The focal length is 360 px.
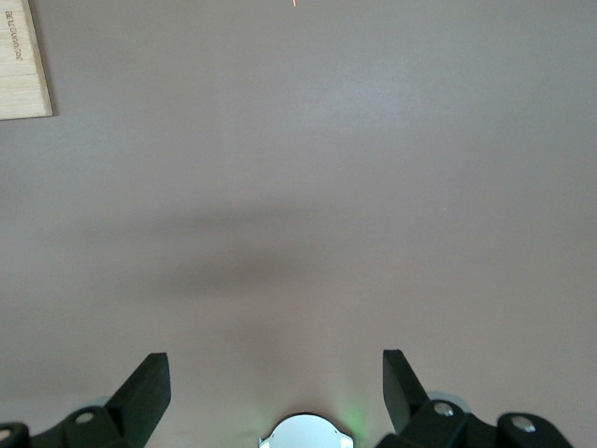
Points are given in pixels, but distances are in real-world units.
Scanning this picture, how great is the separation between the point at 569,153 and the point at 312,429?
2.209ft

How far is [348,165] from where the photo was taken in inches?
24.07

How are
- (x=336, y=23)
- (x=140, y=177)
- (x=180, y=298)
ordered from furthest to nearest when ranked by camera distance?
(x=180, y=298) > (x=140, y=177) > (x=336, y=23)

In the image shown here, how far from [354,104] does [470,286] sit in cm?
38.4

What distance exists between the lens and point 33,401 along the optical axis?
726 mm

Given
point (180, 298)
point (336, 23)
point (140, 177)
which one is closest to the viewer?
point (336, 23)

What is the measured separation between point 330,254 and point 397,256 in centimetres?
11.8

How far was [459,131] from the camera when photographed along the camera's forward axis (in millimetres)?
595

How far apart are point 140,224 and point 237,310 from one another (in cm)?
23.4

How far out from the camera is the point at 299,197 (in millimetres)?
625

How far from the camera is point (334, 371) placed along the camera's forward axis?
69.5 cm

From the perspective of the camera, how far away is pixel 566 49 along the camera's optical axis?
0.564m

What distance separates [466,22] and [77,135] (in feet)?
2.157

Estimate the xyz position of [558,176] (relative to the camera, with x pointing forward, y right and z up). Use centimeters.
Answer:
(60.5, 44.0, 8.1)

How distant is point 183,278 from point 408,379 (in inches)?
23.46

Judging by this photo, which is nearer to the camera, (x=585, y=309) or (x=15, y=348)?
(x=585, y=309)

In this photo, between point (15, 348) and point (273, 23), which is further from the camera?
point (15, 348)

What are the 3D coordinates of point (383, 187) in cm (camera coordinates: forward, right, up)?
(61.8, 14.5, 6.2)

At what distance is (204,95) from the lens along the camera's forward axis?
23.36 inches

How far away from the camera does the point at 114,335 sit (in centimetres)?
69.1

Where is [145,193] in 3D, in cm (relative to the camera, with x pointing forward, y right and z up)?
(63.0, -26.5, 5.2)

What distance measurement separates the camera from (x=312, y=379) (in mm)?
700
